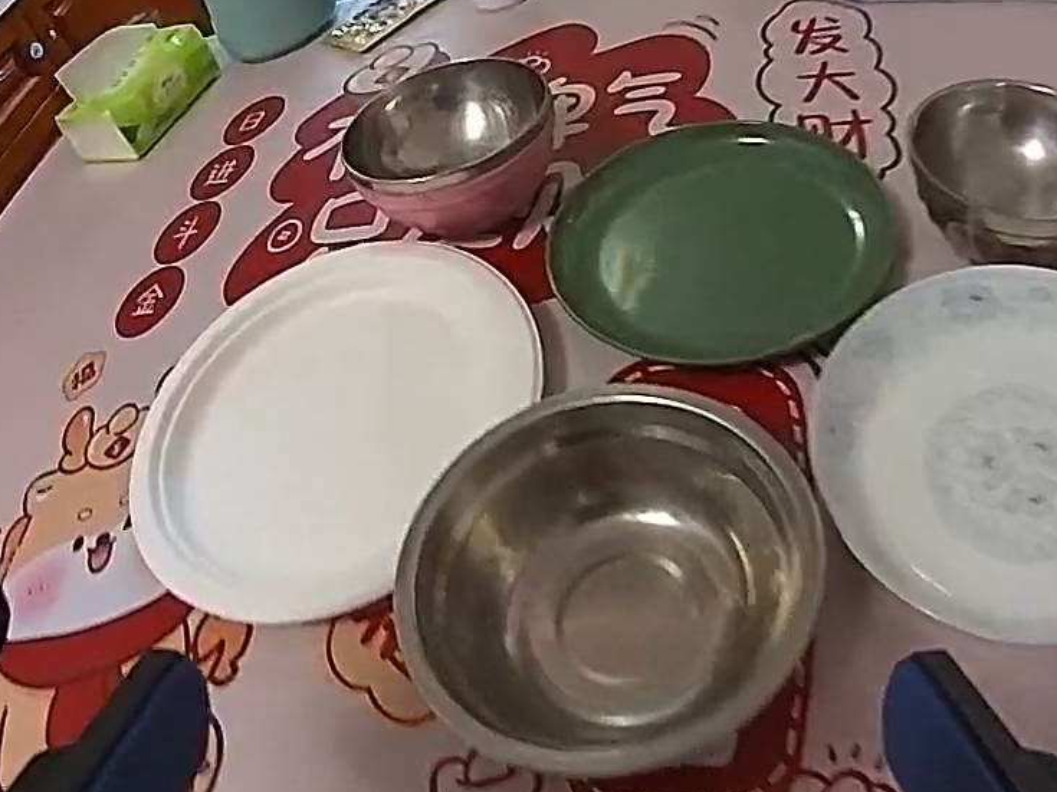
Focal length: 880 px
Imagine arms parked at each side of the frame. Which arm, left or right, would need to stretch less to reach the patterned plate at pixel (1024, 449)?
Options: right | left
right
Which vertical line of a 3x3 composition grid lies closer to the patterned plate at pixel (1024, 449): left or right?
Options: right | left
right
